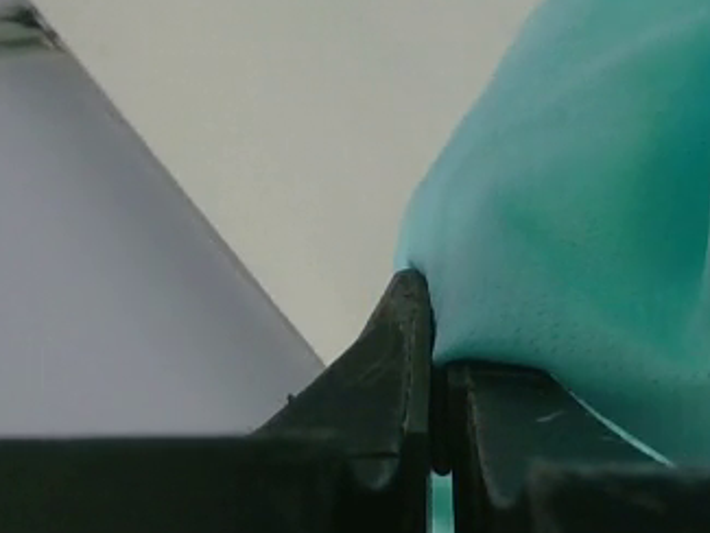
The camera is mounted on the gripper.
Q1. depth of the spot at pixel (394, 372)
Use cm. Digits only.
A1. 9.8

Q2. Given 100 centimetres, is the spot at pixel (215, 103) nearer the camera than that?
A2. yep

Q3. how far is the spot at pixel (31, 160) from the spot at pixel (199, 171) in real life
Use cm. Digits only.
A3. 15.7

